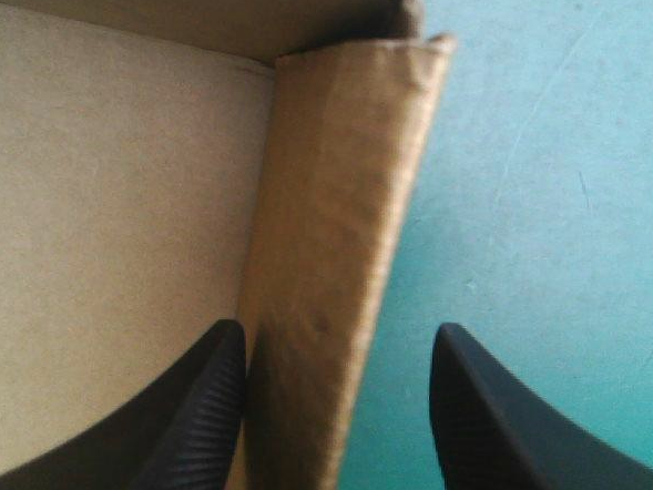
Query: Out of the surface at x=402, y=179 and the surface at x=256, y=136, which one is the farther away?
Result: The surface at x=256, y=136.
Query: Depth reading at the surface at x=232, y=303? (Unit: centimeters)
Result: 17.1cm.
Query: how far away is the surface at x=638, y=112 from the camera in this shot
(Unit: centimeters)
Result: 16.8cm.
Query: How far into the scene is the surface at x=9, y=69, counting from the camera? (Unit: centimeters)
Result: 15.2cm.
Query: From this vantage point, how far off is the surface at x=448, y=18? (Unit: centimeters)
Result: 16.1cm.
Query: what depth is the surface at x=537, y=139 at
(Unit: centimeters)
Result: 17.0cm.
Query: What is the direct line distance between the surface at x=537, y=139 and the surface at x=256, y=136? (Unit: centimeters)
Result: 8.7cm.
